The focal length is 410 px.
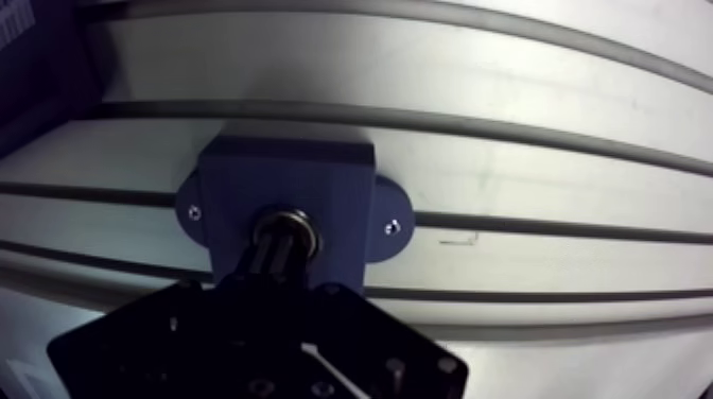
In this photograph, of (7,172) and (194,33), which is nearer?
(194,33)

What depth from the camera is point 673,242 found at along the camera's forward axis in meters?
0.21

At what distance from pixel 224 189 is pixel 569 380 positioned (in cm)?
27.1

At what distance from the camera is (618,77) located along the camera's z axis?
6.30 inches

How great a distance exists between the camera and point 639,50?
5.99 inches

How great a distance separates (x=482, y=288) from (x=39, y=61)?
27.4cm

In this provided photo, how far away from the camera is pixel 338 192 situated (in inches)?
6.63

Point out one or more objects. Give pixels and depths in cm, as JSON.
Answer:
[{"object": "bearing", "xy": [288, 215], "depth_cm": 16.9}]

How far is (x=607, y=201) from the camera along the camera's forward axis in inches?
7.61

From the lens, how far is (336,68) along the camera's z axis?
16.6 centimetres

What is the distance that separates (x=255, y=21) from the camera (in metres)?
0.16

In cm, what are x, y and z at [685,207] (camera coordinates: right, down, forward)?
(21.1, -0.2, 19.3)

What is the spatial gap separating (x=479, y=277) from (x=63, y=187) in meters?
0.25

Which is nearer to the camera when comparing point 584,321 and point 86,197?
point 86,197

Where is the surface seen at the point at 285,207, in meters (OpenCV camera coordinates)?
(-0.028, -0.001, 0.170)

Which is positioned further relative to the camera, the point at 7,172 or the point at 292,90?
the point at 7,172

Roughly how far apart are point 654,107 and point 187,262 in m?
0.27

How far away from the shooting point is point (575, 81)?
16.3 cm
